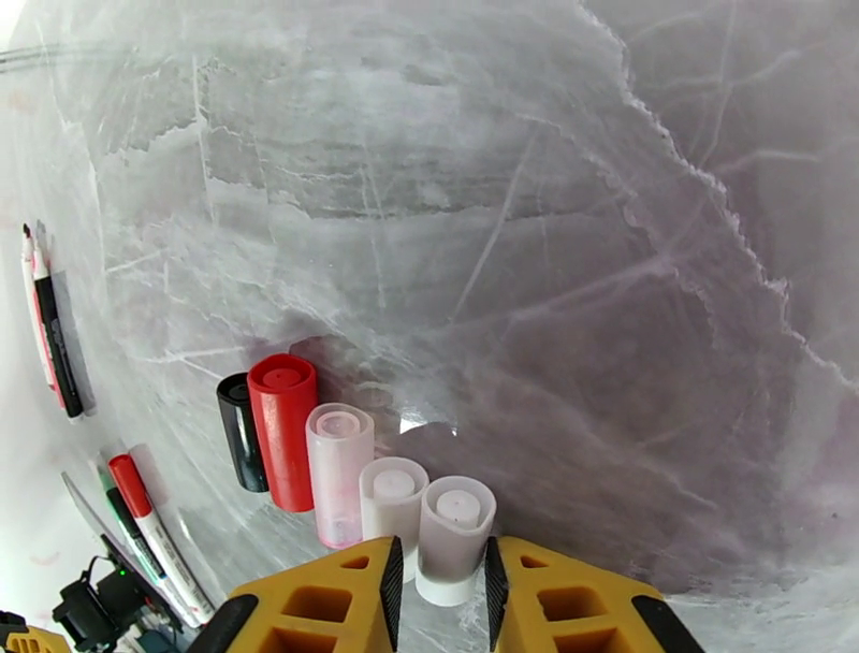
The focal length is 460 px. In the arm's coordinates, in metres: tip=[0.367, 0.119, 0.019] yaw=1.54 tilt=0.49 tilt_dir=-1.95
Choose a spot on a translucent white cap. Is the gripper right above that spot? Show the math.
Translucent white cap: pixel (457, 527)
Spot straight below the gripper: (452, 554)
Gap right in the picture ≈ 0.003 m
Gap up in the picture ≈ 0.012 m
Picture right, in the arm's axes = (cos(yaw), sin(yaw)) = (cos(1.54), sin(1.54)) = (0.031, 1.000)
Picture up, in the arm's axes = (-sin(yaw), cos(yaw)) = (-1.000, 0.031)
Move = gap right * picture right + gap up * picture up = 0.003 * (0.031, 1.000) + 0.012 * (-1.000, 0.031) = (-0.012, 0.003) m
Goal = tip + move = (0.367, 0.119) + (-0.012, 0.003) = (0.355, 0.122) m
Length of the move = sqrt((-0.012)^2 + 0.003^2) = 0.012 m
Lined up (within 0.02 m)? 0.012 < 0.02, so yes
